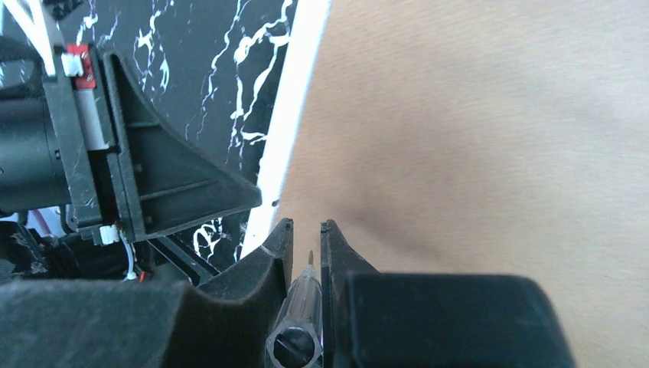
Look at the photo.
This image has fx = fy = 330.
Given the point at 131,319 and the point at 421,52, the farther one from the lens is the point at 421,52.
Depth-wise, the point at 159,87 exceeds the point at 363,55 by one hundred four millimetres.
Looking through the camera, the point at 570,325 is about one hundred sixty-eight millimetres away.
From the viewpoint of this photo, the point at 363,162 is two hundred three millimetres away.
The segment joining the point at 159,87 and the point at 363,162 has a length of two hundred eleven millimetres.
